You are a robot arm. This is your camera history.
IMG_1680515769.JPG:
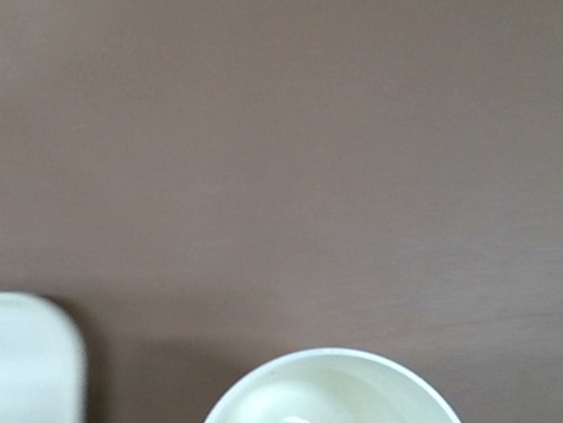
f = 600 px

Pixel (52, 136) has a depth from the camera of 28 cm.
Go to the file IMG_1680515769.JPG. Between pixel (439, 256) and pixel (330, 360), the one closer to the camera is pixel (330, 360).
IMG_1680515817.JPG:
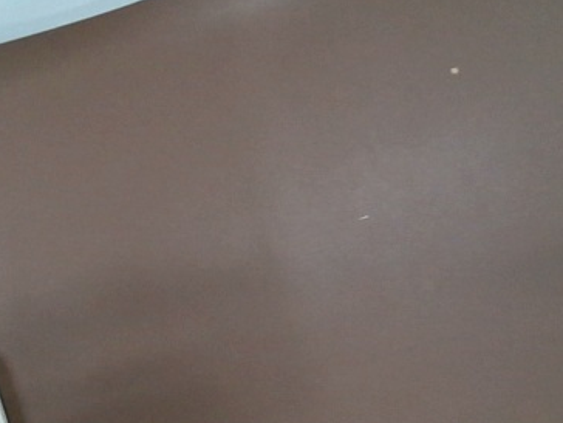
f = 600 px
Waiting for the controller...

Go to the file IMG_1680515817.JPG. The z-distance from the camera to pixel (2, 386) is 43 cm.
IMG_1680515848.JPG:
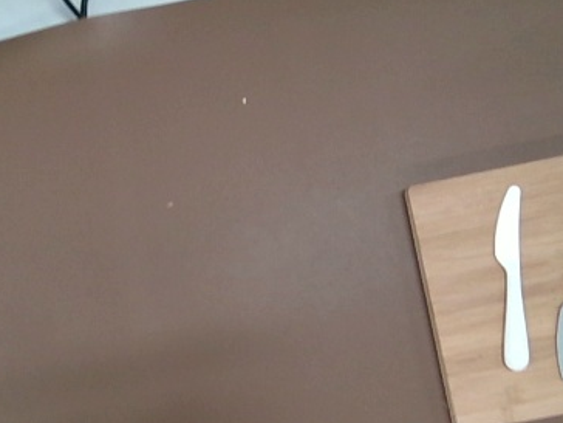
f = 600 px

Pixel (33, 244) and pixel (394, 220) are 36 cm apart.
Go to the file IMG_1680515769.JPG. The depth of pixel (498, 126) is 30 cm.
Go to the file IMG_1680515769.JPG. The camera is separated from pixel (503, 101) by 30 cm.
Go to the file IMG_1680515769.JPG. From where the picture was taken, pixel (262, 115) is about 29 cm away.
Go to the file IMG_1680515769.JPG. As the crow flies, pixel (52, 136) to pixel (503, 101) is 22 cm.
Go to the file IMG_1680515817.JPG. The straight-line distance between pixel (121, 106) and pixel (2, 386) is 23 cm.
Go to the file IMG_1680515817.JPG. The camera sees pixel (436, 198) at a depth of 46 cm.
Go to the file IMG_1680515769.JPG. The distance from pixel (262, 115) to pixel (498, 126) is 11 cm.
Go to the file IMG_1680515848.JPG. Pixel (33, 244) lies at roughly 58 cm from the camera.
